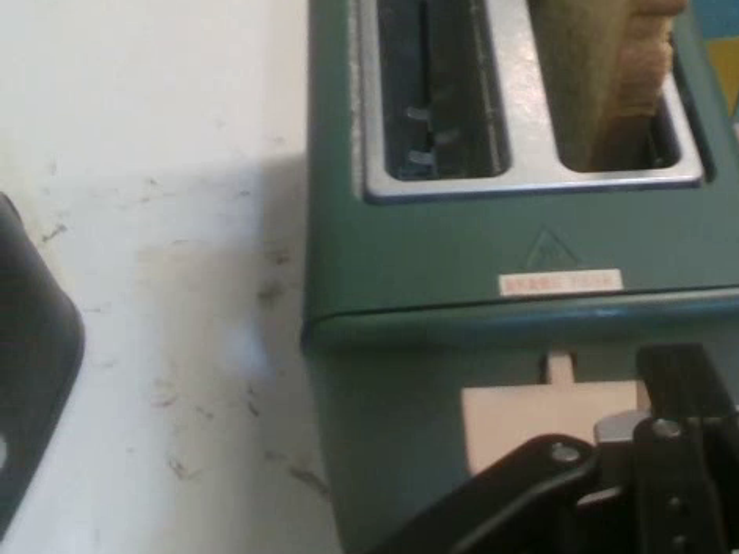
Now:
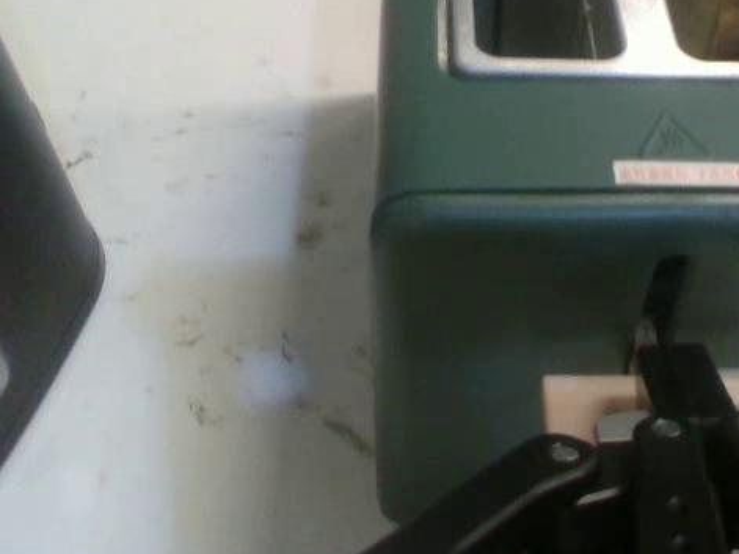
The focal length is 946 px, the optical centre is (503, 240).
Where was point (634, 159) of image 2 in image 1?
[517, 272]
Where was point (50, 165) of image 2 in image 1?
[28, 257]
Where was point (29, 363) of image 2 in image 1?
[21, 437]
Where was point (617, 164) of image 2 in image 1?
[503, 277]
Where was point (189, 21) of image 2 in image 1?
[147, 88]
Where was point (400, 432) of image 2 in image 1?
[348, 492]
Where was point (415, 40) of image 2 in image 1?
[333, 169]
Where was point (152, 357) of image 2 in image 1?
[132, 419]
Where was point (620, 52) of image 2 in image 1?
[509, 167]
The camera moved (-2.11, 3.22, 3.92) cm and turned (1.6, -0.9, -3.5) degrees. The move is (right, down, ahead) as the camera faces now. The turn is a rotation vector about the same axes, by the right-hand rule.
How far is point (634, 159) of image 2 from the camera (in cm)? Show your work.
In image 1: (517, 272)
Lens distortion: small
With the camera's turn undone = (517, 272) rotated by (-1.6, 0.9, 3.5) degrees = (529, 300)
Disparity in y = 300 - 159 = 141 px
Pixels from centre = 300 - 240 = 60 px
Depth = (focal length * move down - pixels from centre * move ahead) / disparity = (946 * 3.22 - 60 * 3.92) / 141 = (3046.12 - 235.2) / 141 = 2810.92 / 141 = 19.9 cm
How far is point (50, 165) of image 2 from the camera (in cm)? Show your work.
In image 1: (28, 257)
Lens distortion: small
With the camera's turn undone = (28, 257) rotated by (-1.6, 0.9, 3.5) degrees = (45, 255)
Disparity in y = 255 - 165 = 90 px
Pixels from centre = 255 - 240 = 15 px
Depth = (focal length * move down - pixels from centre * move ahead) / disparity = (946 * 3.22 - 15 * 3.92) / 90 = (3046.12 - 58.8) / 90 = 2987.32 / 90 = 33.2 cm
